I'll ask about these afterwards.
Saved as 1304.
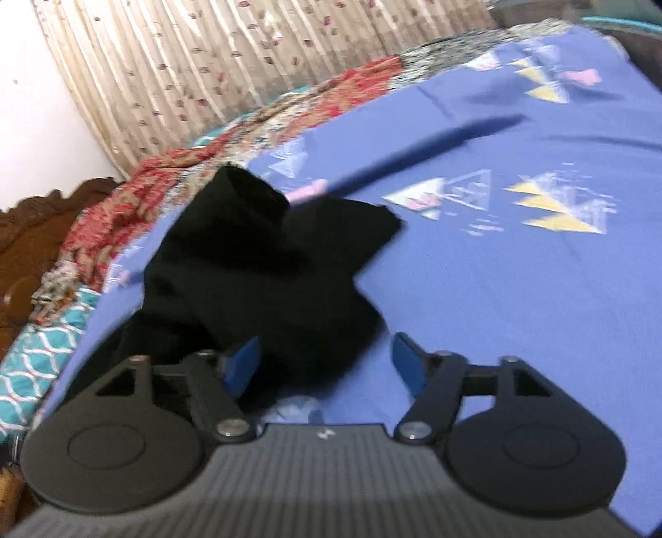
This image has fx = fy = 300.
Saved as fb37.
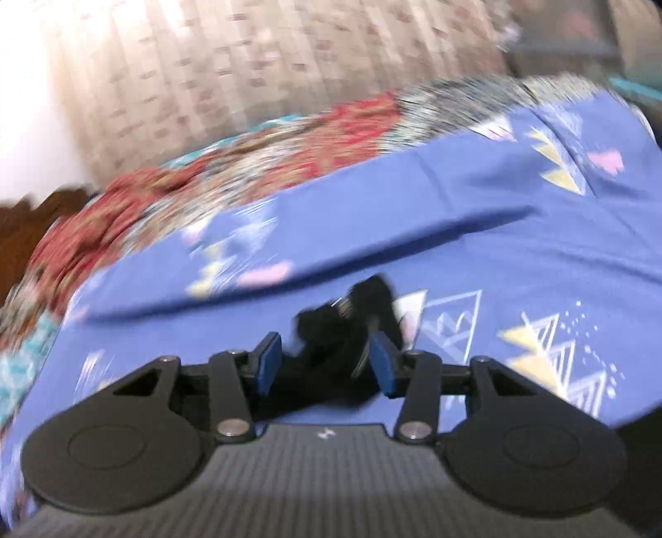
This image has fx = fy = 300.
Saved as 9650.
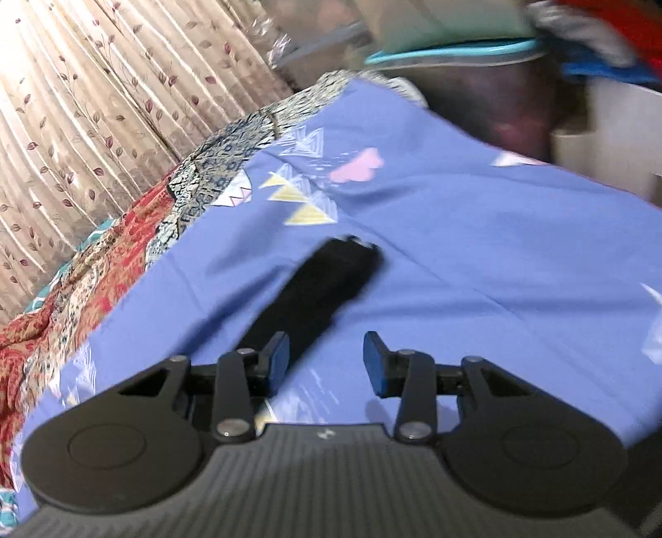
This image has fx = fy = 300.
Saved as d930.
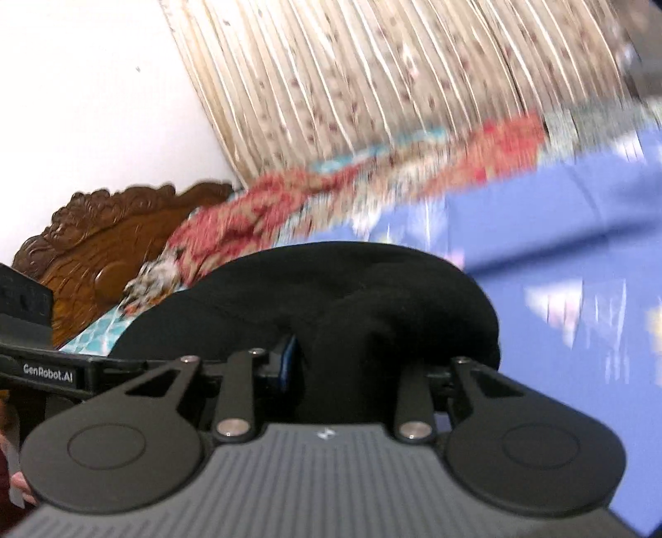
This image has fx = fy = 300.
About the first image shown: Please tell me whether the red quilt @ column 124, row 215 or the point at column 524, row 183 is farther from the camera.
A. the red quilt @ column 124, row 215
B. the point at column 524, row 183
A. the red quilt @ column 124, row 215
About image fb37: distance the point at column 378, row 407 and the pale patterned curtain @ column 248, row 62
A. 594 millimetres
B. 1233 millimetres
B. 1233 millimetres
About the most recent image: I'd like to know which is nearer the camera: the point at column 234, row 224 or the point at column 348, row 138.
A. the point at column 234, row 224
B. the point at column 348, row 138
A. the point at column 234, row 224
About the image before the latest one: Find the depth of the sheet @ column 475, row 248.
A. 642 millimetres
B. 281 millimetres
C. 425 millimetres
B. 281 millimetres
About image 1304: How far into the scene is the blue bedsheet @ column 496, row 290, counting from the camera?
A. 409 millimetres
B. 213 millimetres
B. 213 millimetres
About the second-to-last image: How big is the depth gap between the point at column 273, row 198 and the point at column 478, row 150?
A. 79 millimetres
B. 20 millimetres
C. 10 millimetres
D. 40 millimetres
A. 79 millimetres
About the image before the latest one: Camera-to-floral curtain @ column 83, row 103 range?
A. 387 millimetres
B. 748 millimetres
B. 748 millimetres
